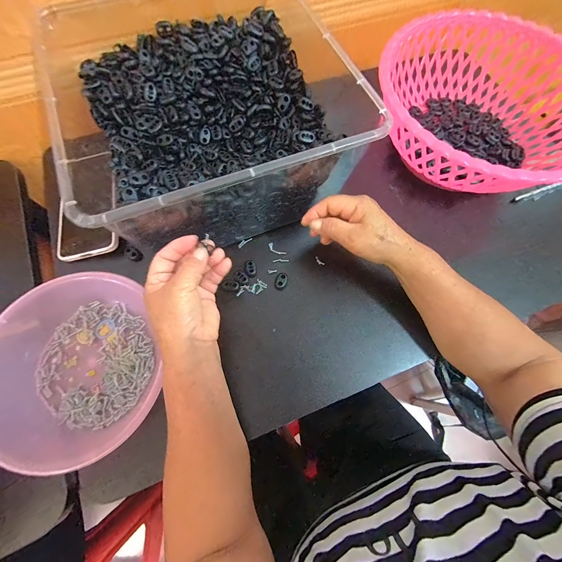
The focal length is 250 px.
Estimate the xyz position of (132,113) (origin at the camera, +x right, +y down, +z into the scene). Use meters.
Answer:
(-0.185, -0.208, 0.314)

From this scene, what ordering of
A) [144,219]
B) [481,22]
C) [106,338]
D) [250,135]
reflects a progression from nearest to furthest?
[144,219], [106,338], [250,135], [481,22]

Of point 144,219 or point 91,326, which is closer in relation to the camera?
point 144,219

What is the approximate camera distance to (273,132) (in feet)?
1.087

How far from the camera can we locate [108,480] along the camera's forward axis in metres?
0.568

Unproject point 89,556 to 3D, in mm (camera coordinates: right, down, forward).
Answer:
(-370, 531, 487)

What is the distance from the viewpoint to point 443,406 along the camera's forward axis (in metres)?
0.797

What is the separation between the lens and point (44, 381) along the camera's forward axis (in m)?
0.279

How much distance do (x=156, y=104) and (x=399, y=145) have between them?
32.6cm

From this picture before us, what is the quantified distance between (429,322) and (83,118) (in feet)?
1.656

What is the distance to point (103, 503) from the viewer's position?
1.757ft

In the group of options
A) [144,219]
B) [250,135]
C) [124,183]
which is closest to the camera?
[144,219]

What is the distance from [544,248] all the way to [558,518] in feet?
3.191

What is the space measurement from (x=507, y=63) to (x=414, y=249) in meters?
0.384

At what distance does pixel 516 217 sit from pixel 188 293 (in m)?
1.083

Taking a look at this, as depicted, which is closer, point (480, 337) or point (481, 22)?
point (480, 337)

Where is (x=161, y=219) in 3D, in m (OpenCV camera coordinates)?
(-0.118, -0.060, 0.248)

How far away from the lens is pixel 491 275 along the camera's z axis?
1082 mm

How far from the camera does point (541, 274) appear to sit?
2.999 feet

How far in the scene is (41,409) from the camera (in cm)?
26.9

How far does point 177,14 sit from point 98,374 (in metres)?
0.453

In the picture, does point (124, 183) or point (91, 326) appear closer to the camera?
point (124, 183)

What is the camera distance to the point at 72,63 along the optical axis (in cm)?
30.6
